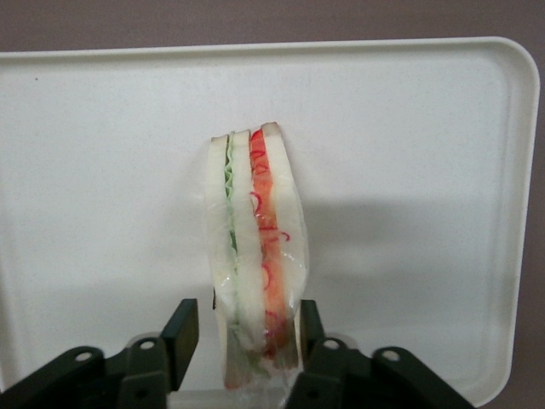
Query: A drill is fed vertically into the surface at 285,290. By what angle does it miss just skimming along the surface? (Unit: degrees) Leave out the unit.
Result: 64
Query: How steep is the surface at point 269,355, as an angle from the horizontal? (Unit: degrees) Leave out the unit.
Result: 3
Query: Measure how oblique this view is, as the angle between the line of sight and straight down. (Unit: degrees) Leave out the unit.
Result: 9
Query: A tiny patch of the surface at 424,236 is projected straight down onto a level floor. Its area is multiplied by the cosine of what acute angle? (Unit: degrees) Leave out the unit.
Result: 0
